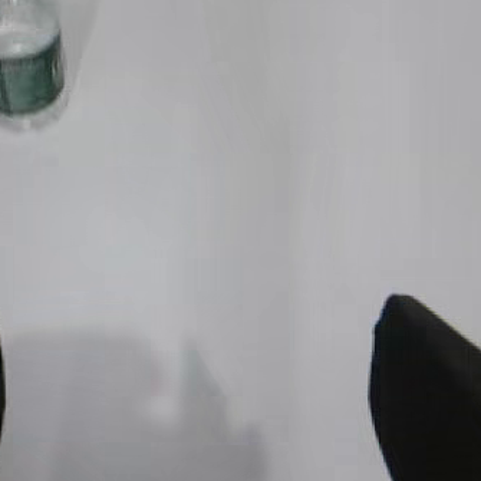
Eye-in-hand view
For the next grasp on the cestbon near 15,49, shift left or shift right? left
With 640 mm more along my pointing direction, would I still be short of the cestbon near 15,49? no
